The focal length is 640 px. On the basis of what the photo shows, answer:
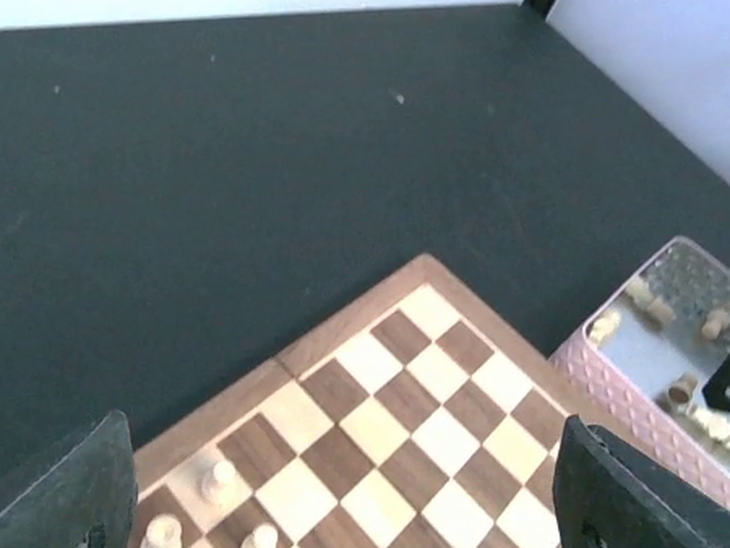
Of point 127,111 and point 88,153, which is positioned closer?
point 88,153

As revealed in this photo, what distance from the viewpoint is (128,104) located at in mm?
487

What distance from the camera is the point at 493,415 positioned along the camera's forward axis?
0.379 metres

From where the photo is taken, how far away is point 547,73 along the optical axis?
0.714 m

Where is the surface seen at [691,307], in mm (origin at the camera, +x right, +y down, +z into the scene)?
(265, 27, 524)

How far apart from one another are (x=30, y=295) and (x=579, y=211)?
44.3 cm

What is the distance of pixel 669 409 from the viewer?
0.454 meters

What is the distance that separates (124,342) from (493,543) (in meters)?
0.229

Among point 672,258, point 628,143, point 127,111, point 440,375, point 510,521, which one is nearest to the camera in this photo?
point 510,521

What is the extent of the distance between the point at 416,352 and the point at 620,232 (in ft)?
0.911

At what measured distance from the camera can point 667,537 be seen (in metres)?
0.066

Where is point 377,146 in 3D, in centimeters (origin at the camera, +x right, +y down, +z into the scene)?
(1.0, -11.0, 54.3)

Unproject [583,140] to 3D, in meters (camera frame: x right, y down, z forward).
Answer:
(0.222, -0.137, 0.648)

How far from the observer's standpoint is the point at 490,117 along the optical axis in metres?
0.622

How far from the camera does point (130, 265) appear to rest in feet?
1.303

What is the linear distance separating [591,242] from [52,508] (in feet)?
1.742

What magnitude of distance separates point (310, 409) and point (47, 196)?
0.748 feet

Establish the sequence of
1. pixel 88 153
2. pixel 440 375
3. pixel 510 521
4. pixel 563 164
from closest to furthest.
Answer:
pixel 510 521 → pixel 440 375 → pixel 88 153 → pixel 563 164

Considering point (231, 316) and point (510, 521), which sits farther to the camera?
point (231, 316)

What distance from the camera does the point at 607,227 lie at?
22.34 inches

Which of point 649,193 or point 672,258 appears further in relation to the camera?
point 649,193

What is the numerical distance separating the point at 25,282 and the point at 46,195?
72 millimetres

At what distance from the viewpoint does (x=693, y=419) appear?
1.455ft
